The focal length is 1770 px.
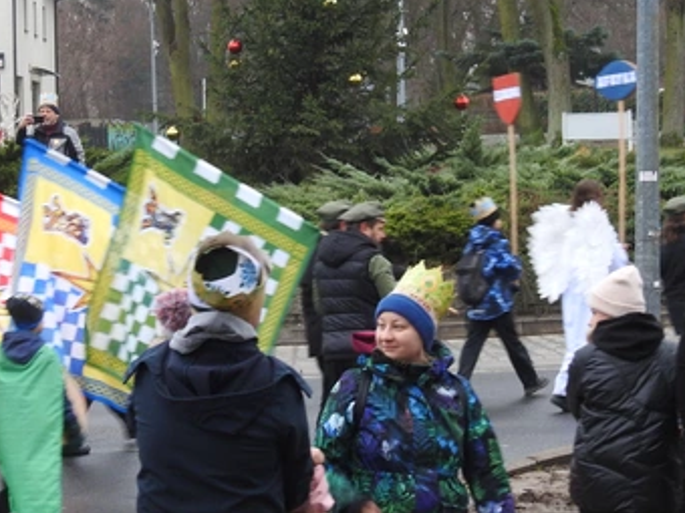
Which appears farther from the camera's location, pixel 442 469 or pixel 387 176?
pixel 387 176

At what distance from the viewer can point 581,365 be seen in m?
6.81

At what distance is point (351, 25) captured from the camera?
22.7m

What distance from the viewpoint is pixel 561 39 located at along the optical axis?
3683 centimetres

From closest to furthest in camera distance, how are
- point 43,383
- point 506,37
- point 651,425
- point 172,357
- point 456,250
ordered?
point 172,357 → point 651,425 → point 43,383 → point 456,250 → point 506,37

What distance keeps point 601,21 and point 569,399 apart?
58.6 m

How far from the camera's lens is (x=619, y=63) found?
20095mm

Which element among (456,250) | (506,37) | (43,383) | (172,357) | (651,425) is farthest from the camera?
(506,37)

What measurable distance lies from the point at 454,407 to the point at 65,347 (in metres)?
6.05

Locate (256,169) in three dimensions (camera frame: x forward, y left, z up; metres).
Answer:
(23.54, 1.14, 1.15)

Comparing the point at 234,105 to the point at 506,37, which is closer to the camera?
the point at 234,105

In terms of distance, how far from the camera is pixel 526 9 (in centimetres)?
5063

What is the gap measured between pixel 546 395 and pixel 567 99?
910 inches

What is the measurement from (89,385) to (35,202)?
1.22m

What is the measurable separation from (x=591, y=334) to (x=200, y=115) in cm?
1787

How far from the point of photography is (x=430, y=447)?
5314mm

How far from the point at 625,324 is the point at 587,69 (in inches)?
1497

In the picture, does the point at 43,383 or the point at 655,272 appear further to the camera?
the point at 655,272

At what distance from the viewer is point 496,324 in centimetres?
1474

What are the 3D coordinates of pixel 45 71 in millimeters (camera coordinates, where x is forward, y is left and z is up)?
(68011, 11474, 7165)

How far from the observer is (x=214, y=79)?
23.6m

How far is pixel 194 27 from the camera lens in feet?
236

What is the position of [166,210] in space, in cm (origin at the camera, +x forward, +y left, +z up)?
(993, 99, 26)
